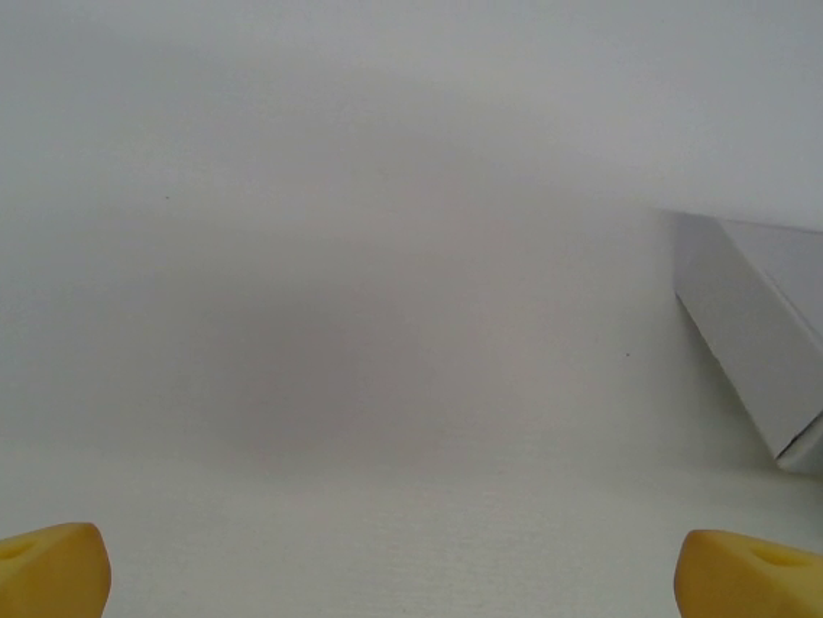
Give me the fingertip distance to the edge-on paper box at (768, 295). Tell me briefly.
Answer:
About 18.4 centimeters from the edge-on paper box.
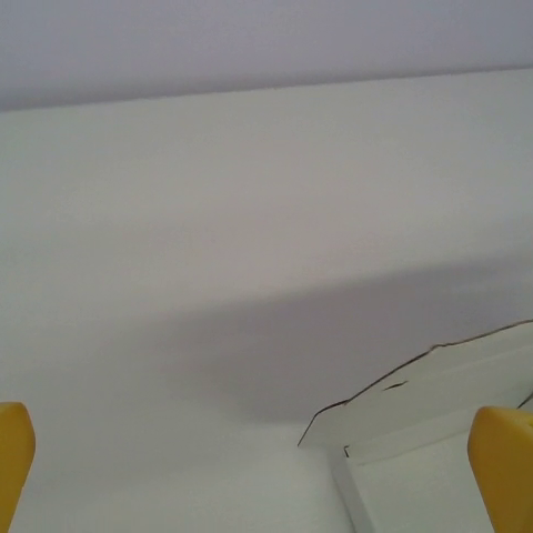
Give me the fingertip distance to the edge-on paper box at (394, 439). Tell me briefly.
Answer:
About 24.5 centimeters from the edge-on paper box.
